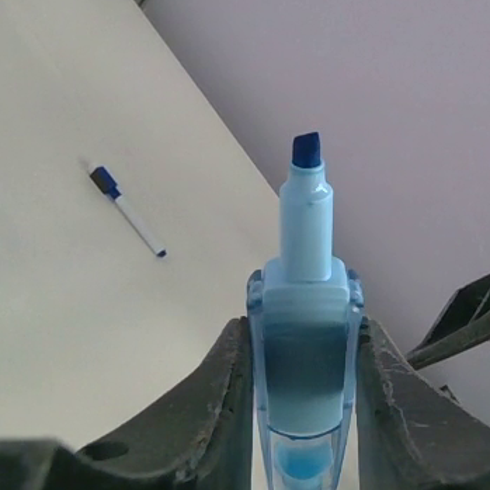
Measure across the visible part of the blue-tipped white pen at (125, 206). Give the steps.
Physical size: about 10.7 cm
Edges: (93, 167), (164, 255)
Size in pixels = sqrt((164 - 93)^2 + (255 - 167)^2) = 113 px
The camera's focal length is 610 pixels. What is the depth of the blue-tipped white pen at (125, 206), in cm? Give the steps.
Depth = focal length * physical size / size in pixels = 610 * 10.7 / 113 = 57.8 cm
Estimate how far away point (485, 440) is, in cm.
7.7
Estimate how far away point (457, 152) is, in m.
0.761
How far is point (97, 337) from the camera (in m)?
0.480
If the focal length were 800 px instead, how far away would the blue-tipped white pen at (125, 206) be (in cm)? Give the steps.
Depth = focal length * physical size / size in pixels = 800 * 10.7 / 113 = 75.8 cm
